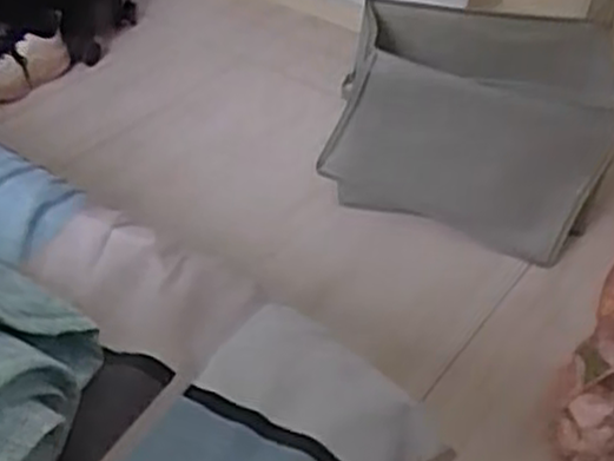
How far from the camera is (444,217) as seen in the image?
1.619 metres

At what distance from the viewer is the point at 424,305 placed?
56.92 inches

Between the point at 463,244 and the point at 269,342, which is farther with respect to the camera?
the point at 463,244

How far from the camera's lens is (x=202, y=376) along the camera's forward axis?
2.233ft

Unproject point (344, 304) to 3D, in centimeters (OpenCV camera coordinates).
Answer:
(5.8, 11.5, 144.0)

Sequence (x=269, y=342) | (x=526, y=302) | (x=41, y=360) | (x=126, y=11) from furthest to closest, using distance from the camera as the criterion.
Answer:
(x=126, y=11)
(x=526, y=302)
(x=269, y=342)
(x=41, y=360)

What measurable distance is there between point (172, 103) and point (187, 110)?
3.9cm

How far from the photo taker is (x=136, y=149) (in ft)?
5.763

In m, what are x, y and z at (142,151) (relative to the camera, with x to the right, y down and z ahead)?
(-0.317, -0.152, 1.757)

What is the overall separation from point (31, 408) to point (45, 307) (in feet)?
0.366

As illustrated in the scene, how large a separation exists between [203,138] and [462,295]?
0.609 m

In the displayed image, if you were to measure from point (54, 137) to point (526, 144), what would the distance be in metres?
0.873

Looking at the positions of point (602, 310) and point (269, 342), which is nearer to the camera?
point (269, 342)

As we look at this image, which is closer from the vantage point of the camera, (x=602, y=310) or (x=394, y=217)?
(x=602, y=310)

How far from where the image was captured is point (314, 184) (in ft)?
5.444

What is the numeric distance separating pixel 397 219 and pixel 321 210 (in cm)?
13.7

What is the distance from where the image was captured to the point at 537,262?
5.200 ft

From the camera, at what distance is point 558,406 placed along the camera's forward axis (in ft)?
4.152

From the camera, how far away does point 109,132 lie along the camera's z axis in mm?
1767

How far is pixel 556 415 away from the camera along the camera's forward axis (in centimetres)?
126.2

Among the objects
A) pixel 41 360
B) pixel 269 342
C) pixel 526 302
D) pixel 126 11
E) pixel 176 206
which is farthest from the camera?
pixel 126 11

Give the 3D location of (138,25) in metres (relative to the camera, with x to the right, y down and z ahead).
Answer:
(-0.375, -0.456, 2.034)

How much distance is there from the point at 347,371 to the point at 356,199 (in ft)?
3.195
